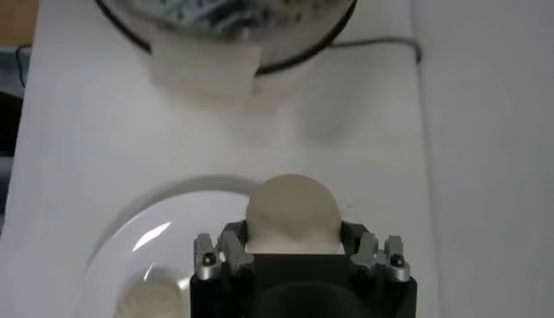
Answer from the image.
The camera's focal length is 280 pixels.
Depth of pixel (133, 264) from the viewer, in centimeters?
38.6 cm.
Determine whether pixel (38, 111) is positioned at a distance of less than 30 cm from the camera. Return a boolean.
False
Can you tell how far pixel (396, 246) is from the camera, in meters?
It's 0.165 m away.
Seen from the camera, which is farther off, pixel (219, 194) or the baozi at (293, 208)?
It's pixel (219, 194).
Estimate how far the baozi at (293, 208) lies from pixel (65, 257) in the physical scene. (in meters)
Just about 0.355 m.
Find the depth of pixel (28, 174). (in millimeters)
395 mm from the camera.
